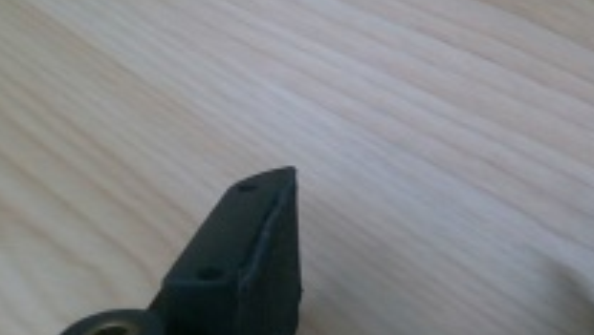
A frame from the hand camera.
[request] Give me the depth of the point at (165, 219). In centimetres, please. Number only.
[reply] 12.5
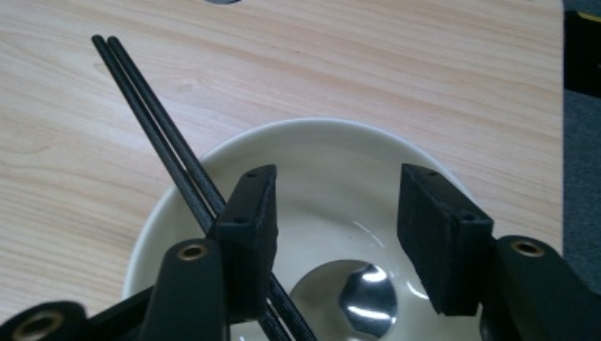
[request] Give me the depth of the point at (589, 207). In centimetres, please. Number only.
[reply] 92.3
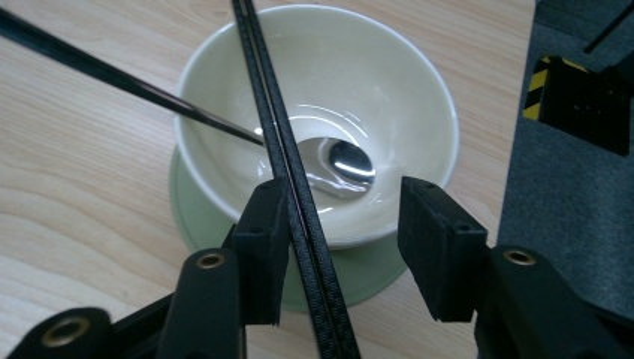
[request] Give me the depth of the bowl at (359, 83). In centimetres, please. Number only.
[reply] 18.4
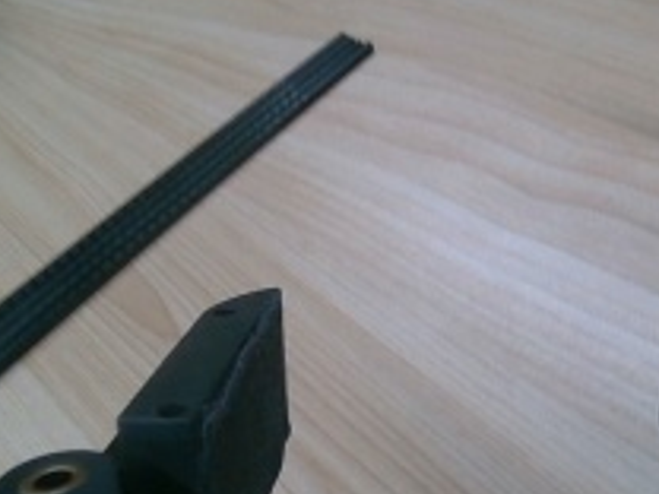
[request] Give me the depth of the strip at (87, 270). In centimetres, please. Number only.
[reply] 24.9
